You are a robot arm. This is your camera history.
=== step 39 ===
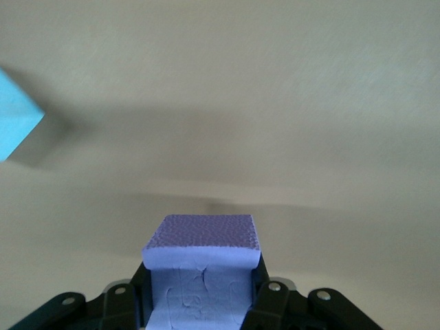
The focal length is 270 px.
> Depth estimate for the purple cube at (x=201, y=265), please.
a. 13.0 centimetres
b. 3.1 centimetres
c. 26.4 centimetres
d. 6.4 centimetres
a
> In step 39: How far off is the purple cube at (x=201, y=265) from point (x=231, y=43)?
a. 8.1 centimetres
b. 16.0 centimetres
b
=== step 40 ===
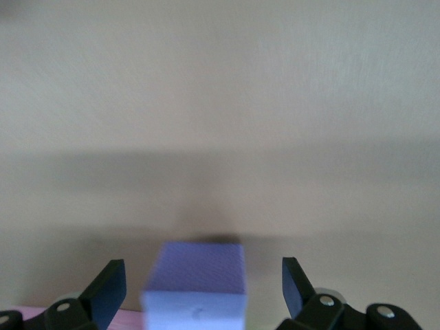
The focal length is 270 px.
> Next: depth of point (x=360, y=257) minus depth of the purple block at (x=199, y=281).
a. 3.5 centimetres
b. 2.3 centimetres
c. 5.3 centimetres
c
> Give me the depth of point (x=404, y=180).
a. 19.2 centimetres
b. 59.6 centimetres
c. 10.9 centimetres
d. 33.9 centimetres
a
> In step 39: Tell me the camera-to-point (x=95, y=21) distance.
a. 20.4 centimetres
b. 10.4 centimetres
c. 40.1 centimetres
a
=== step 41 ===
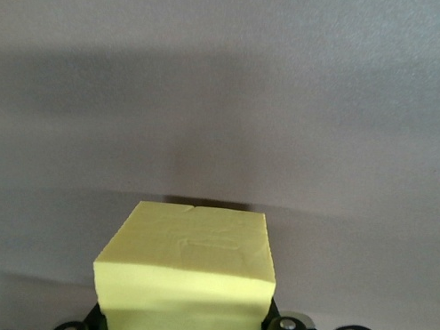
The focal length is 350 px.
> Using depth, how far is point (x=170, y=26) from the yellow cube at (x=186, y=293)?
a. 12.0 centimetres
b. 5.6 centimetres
a
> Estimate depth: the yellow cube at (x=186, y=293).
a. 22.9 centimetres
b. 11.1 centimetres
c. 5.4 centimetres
b
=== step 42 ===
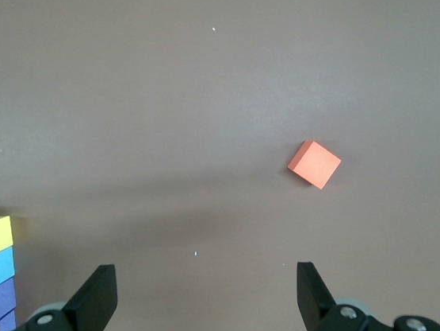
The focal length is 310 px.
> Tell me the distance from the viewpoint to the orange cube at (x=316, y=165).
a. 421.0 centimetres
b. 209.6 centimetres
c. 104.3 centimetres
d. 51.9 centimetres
d
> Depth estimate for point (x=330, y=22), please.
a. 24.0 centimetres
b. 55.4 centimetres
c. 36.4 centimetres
b
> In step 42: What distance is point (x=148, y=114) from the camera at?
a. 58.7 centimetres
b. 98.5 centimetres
a
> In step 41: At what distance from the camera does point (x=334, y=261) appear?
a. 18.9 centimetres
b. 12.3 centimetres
a
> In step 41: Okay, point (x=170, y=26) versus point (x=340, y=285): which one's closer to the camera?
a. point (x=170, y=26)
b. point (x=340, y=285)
a
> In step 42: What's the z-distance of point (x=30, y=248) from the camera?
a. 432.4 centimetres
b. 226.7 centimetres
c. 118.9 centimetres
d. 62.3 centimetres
d
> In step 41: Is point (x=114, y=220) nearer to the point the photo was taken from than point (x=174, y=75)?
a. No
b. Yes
a
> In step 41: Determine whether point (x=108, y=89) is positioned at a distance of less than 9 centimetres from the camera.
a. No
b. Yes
a
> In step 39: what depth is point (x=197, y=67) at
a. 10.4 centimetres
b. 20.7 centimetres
b
